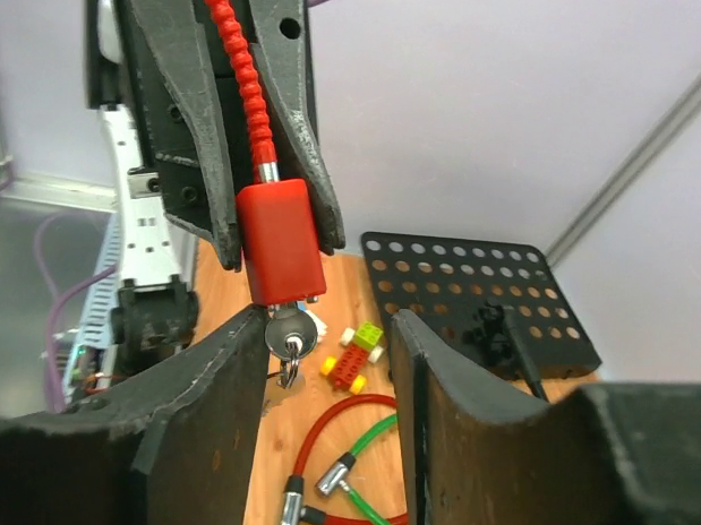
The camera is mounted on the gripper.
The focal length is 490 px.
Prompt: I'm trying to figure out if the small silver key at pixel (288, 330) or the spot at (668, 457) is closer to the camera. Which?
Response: The spot at (668, 457).

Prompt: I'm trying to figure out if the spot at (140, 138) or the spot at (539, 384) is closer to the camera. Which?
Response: The spot at (140, 138).

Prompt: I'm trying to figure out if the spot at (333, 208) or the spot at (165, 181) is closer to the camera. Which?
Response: The spot at (333, 208).

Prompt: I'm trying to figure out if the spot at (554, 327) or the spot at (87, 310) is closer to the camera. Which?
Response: The spot at (87, 310).

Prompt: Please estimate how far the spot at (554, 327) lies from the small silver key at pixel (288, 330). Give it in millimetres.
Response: Close to 813 millimeters.

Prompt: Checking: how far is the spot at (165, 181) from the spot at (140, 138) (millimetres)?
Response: I'd say 24 millimeters.

